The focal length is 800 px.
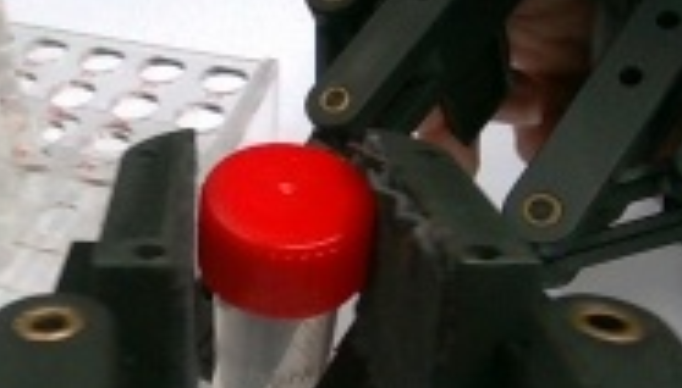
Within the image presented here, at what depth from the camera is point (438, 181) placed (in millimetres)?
91

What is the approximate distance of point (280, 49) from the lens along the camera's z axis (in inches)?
16.93

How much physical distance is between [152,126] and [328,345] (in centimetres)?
17.7

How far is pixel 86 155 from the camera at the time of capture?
245mm

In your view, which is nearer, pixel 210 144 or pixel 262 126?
pixel 210 144

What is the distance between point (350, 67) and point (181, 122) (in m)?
0.139

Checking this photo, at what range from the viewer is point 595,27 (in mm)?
181

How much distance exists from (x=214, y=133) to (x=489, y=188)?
0.463ft

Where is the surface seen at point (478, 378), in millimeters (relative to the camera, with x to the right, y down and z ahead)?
(12, 17, 78)

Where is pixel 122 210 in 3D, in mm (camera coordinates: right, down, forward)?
(-23, 2, 81)

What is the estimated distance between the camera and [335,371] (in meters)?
0.106

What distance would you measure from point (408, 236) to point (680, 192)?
2.05 inches

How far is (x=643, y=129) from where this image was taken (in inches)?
4.66

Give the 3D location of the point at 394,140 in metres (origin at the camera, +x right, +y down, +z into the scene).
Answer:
(0.006, -0.007, 0.101)

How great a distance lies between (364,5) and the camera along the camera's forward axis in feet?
0.481

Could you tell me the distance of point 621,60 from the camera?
0.124m

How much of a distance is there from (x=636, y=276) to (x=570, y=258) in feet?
0.719

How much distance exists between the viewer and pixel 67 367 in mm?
61

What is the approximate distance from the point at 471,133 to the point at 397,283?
9.6 cm
